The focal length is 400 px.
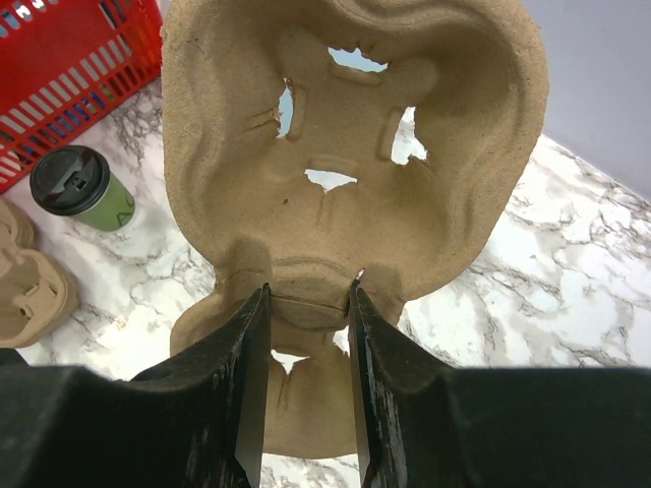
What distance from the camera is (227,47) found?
11.0cm

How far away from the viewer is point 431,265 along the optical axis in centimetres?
13.8

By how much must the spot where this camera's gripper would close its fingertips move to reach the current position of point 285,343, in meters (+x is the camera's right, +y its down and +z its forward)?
(-0.012, 0.020, 0.016)

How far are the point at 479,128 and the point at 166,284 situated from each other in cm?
50.1

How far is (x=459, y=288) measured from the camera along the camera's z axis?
1.692ft

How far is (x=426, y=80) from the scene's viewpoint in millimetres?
129

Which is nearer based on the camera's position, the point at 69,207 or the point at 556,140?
the point at 69,207

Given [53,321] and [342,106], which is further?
[53,321]

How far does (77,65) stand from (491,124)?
600mm

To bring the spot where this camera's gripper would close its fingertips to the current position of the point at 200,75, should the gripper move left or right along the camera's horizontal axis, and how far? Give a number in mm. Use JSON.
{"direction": "left", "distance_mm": 28}

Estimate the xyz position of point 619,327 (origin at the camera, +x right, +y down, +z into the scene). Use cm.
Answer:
(36.3, 10.2, 49.1)

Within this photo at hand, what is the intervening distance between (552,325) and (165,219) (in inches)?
21.05

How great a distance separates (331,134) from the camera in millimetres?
151

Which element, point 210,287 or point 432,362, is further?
point 210,287

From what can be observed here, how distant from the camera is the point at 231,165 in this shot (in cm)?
13.1

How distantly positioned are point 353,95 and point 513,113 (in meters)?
0.06

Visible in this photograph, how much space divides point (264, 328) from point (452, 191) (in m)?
0.07

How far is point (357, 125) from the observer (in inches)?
5.88

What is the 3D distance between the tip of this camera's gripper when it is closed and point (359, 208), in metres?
0.04

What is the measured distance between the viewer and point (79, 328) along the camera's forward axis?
1.709 feet

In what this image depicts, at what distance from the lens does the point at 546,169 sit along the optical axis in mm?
563

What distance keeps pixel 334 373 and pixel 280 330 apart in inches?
1.72

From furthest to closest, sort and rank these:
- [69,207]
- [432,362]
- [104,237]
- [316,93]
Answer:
[104,237]
[69,207]
[316,93]
[432,362]

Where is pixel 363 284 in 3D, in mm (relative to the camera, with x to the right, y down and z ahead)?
(13, 14, 144)

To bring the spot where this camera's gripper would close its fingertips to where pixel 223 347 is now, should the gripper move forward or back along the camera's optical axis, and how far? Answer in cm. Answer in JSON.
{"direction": "back", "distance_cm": 5.8}

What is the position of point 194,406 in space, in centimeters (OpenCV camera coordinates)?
(-2.2, 2.6, 6.4)

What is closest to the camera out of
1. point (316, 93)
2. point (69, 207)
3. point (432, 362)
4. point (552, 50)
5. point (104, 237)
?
point (432, 362)
